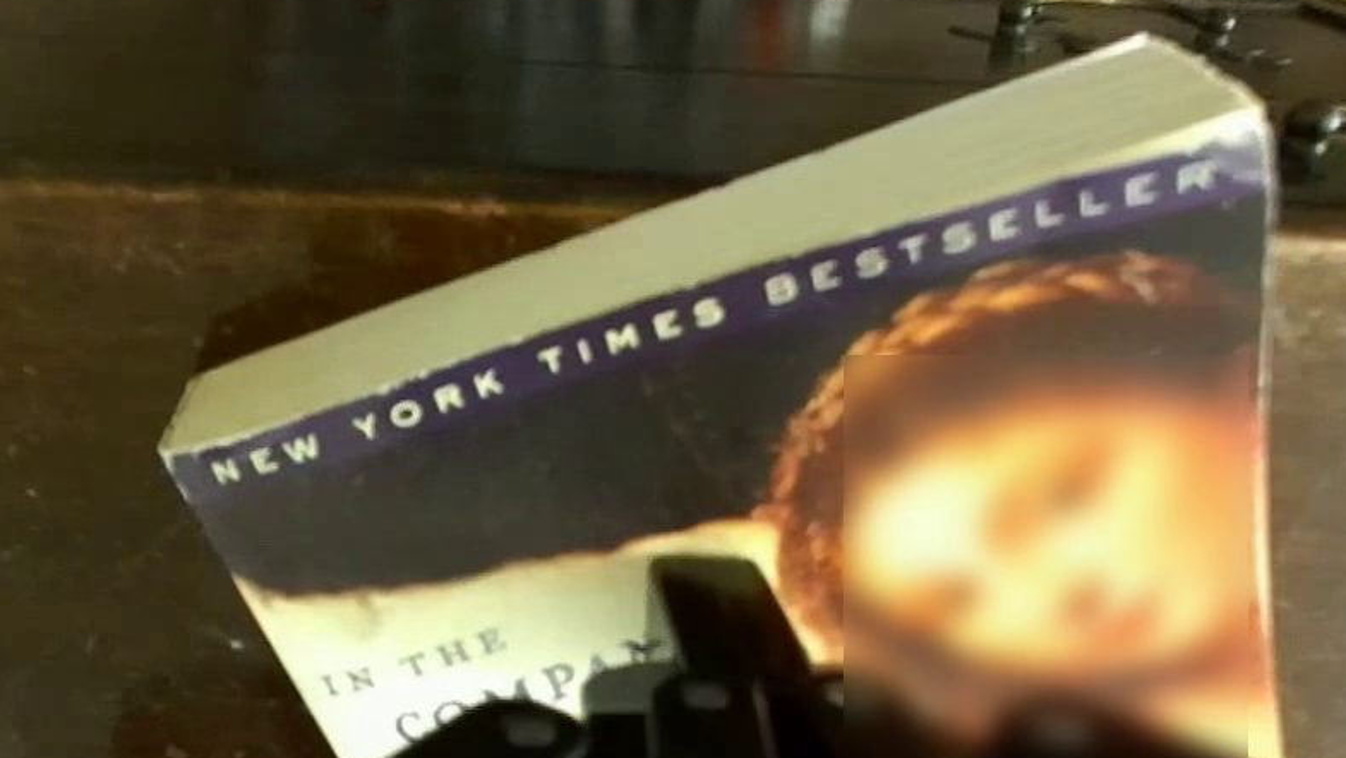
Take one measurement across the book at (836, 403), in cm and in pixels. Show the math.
Real span ≈ 13.3 cm
Endpoints: (178, 408), (1260, 400)
Span in pixels = √((1260 - 178)² + (408 - 400)²) = 1082 px
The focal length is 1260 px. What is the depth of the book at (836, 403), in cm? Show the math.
Distance from the camera = focal length · real span / span in pixels = 1260 · 13.3 / 1082 = 15.5 cm
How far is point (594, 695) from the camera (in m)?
0.158
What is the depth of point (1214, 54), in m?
0.393
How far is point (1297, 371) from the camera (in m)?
0.186
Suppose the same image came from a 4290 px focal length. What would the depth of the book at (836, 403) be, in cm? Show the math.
Distance from the camera = focal length · real span / span in pixels = 4290 · 13.3 / 1082 = 52.7 cm
